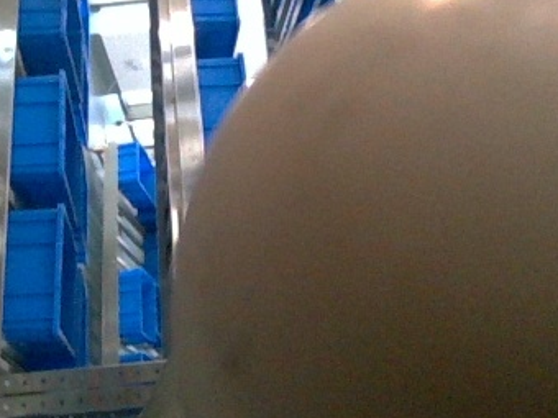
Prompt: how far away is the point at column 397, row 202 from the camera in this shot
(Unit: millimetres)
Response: 63 millimetres

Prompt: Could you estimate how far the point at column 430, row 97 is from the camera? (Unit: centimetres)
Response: 6.6 centimetres

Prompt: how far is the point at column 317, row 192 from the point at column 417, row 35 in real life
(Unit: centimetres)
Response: 2.0 centimetres

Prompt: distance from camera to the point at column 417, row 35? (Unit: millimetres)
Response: 70 millimetres

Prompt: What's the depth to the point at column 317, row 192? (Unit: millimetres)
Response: 67 millimetres

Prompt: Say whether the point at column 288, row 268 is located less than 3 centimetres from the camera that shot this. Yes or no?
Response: no

